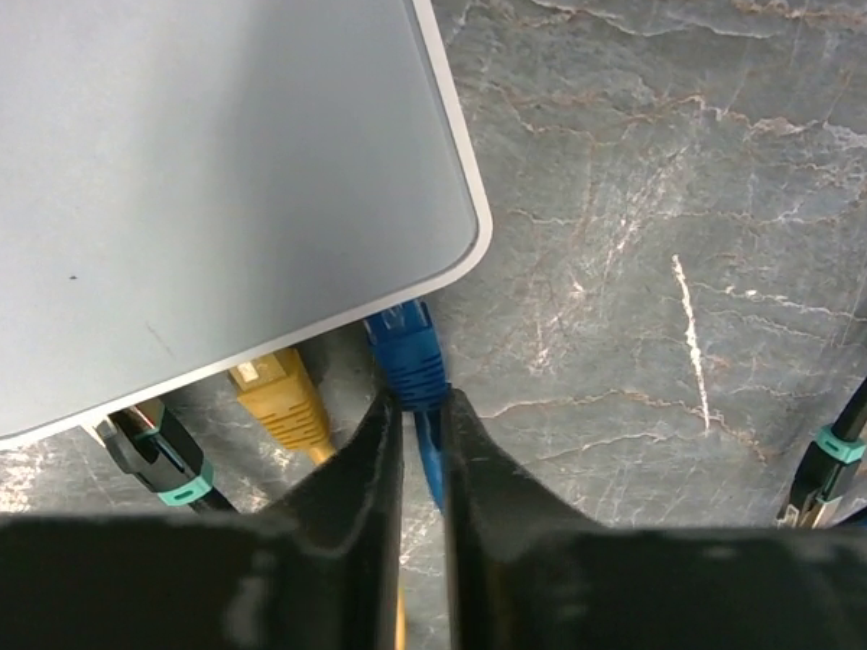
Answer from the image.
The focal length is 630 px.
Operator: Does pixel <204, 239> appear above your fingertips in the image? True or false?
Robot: True
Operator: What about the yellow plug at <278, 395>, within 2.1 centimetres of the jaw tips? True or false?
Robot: False
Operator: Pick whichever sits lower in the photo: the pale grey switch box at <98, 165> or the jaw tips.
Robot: The jaw tips
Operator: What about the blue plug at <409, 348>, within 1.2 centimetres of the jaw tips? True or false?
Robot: False
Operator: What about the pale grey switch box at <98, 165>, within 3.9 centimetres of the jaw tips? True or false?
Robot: False
